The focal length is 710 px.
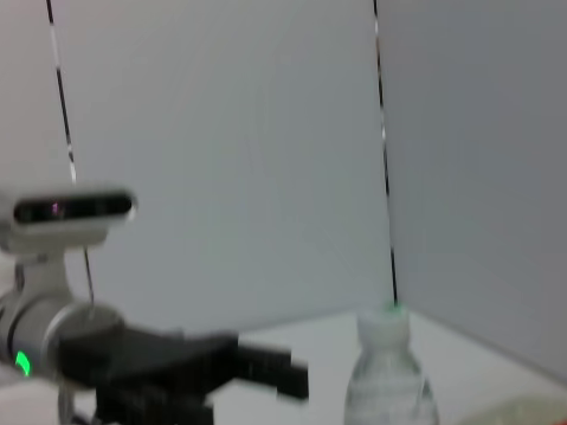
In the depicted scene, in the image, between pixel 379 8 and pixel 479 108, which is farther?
pixel 379 8

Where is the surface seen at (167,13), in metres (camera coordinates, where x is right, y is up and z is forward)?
(-0.137, 0.235, 0.855)

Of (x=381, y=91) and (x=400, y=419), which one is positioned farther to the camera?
(x=381, y=91)

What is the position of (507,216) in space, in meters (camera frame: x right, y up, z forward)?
(0.238, -0.004, 0.753)

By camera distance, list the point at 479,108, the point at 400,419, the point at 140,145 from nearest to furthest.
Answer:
the point at 400,419 < the point at 479,108 < the point at 140,145

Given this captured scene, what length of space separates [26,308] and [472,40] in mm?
527

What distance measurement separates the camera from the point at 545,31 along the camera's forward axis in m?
0.657

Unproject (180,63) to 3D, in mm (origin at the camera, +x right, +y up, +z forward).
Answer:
(-124, 180, 869)

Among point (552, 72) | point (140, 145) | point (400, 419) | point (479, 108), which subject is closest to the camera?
point (400, 419)

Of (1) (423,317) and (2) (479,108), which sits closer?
(2) (479,108)

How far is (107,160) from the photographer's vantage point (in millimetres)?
862

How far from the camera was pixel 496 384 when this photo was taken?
2.372 feet

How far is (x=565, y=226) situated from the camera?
67.3 centimetres

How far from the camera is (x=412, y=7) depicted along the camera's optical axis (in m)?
0.860

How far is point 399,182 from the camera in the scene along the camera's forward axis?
3.147 feet

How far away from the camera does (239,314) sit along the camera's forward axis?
94.8 centimetres

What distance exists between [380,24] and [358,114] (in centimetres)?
12.1

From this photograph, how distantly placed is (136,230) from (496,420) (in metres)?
0.501

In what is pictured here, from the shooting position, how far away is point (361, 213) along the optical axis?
982 millimetres

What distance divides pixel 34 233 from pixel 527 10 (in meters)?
0.491

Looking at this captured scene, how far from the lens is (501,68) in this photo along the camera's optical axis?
724mm

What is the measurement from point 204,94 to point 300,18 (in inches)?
6.21

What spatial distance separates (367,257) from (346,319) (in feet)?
0.305
